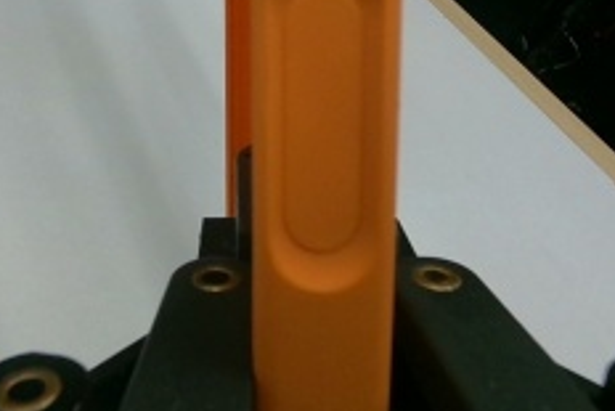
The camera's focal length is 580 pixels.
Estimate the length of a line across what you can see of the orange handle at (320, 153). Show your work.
Actual size ~ 1.3 cm
Edge pixels: (255, 153), (396, 153)
Size in the image = 396 - 255 = 141 px
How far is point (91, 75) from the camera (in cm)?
28.0
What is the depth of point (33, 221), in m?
0.210
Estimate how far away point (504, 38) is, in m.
1.571
